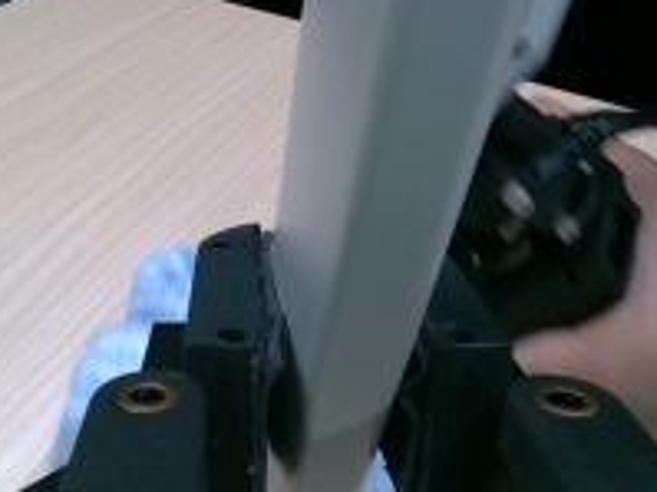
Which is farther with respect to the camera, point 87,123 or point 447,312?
point 87,123

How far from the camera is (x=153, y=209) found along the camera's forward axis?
15.05 inches

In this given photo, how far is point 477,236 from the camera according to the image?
0.212 meters

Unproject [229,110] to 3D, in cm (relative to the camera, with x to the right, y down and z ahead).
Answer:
(-6.6, -8.9, 46.6)

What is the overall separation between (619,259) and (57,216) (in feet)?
0.911

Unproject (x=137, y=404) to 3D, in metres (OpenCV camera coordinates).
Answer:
(-0.019, 0.016, 0.071)

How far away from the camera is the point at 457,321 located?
84 mm

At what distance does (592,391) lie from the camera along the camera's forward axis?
0.252 ft

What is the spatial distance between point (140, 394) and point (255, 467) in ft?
0.056

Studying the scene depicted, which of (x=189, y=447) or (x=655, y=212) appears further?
(x=655, y=212)

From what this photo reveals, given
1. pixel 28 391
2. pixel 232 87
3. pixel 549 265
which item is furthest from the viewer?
pixel 232 87

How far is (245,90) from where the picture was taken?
487 millimetres

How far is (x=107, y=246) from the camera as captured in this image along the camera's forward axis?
1.168ft

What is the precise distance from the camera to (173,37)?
21.27 inches

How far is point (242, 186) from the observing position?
40.5 centimetres

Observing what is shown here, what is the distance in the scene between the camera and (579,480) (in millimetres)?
63

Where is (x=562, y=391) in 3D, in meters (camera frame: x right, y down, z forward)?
(0.024, 0.015, 0.077)

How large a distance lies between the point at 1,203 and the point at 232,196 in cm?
12.7

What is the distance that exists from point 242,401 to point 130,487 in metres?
0.022

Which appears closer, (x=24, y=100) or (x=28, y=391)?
(x=28, y=391)

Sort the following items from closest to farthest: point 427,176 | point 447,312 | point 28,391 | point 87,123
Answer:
1. point 427,176
2. point 447,312
3. point 28,391
4. point 87,123

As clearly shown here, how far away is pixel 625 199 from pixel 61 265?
0.253m

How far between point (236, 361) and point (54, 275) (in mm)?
285
